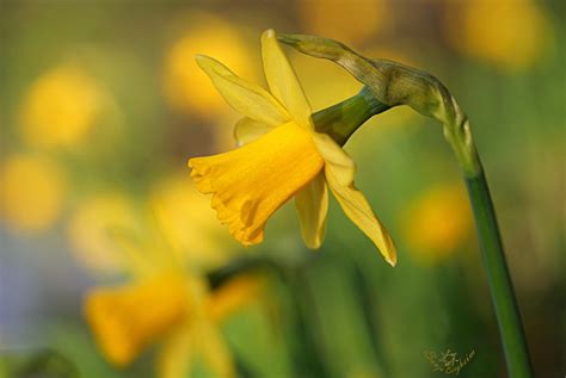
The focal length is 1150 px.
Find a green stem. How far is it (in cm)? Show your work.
Location: (499, 278)
Edges: (480, 163), (521, 376)
Apparent span = √((521 - 480)² + (376 - 163)²) = 217 px
Real span ≈ 4.0 cm
Depth = focal length · real span / apparent span = 1150 · 4.0 / 217 = 21.2 cm
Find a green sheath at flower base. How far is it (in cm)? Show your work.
Location: (400, 90)
Edges: (281, 35), (479, 163)
Apparent span = √((479 - 281)² + (163 - 35)²) = 236 px
Real span ≈ 4.4 cm
Depth = focal length · real span / apparent span = 1150 · 4.4 / 236 = 21.4 cm
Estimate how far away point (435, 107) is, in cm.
21.5
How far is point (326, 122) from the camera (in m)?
0.222
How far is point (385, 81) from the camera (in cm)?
21.2
